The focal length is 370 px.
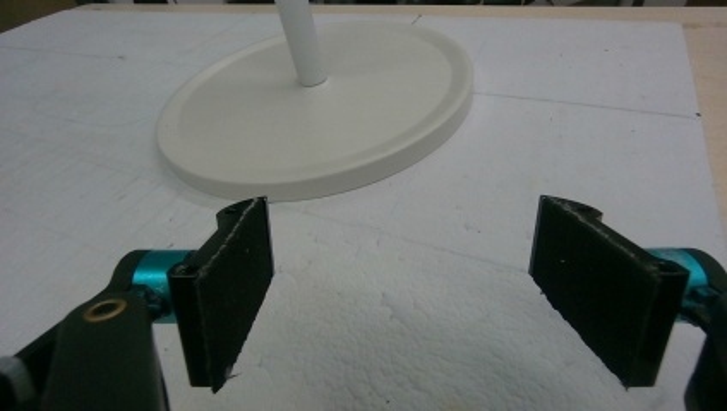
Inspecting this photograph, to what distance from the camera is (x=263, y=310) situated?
0.141m

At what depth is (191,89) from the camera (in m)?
0.267

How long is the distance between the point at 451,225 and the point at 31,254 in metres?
0.203

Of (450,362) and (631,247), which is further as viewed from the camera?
(450,362)

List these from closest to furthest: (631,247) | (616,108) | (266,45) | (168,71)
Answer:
(631,247)
(616,108)
(266,45)
(168,71)

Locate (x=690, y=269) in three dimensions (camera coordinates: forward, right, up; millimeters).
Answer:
(68, 60, -12)

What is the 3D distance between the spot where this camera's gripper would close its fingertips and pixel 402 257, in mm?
40

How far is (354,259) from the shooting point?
152mm

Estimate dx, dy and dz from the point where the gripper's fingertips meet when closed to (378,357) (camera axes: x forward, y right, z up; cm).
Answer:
(1.0, -0.4, -4.4)

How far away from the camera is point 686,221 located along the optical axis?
0.143 m

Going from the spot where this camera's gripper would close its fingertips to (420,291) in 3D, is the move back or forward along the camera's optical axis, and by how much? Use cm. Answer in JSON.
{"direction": "forward", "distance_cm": 2.5}

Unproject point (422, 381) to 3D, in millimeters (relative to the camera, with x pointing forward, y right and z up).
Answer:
(115, 18, -55)

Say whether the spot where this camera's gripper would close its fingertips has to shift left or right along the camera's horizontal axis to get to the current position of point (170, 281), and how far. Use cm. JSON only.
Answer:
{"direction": "left", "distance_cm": 4.2}

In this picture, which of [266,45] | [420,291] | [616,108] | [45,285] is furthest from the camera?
[266,45]

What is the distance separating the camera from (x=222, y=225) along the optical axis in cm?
8.4

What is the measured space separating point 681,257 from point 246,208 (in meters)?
0.092

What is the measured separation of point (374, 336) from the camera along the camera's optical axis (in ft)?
0.419

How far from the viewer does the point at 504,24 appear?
30.0 centimetres

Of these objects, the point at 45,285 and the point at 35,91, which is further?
the point at 35,91

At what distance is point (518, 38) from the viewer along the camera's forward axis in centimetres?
27.7

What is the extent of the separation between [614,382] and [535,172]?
0.095 metres

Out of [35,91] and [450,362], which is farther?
[35,91]

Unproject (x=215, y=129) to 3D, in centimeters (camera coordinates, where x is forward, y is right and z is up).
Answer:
(22.2, -8.8, 4.5)

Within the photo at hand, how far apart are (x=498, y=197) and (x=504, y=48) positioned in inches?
6.17

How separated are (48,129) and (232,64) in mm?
147

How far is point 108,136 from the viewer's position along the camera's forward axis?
0.260 m

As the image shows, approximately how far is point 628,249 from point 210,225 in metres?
0.165
